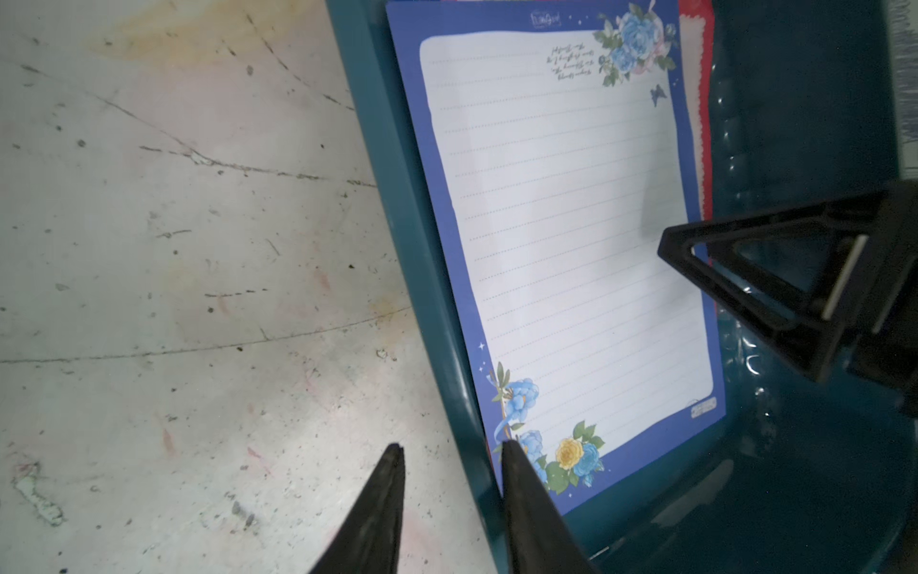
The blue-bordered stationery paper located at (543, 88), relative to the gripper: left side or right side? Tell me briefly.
Right for the blue-bordered stationery paper.

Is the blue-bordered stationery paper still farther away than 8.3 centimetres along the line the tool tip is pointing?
Yes

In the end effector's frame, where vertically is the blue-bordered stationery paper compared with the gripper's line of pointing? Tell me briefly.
Jog 9.5 centimetres up.

